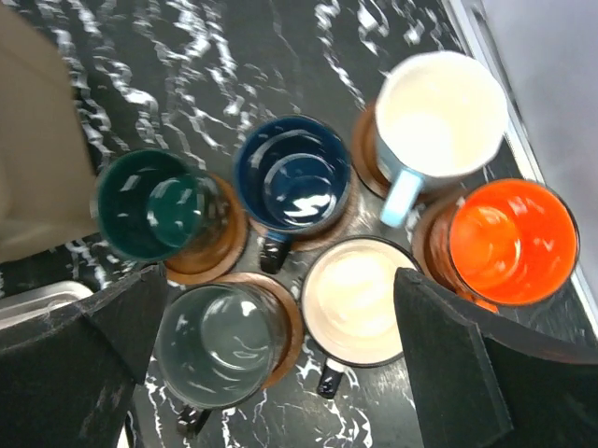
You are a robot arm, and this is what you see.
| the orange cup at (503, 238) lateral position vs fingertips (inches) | 7.3 right |
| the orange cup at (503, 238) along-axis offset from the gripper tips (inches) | 5.2 |
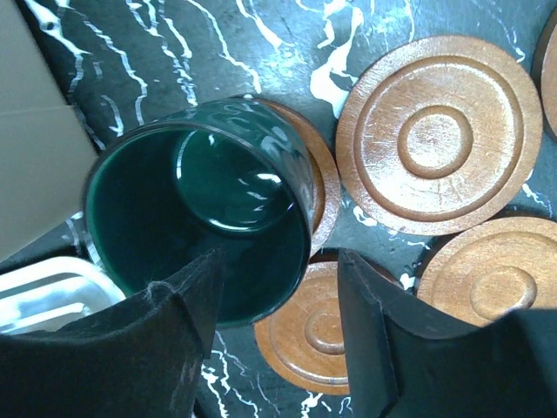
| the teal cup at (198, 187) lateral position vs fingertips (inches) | 1.9 left |
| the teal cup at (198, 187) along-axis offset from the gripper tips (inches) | 2.7 |
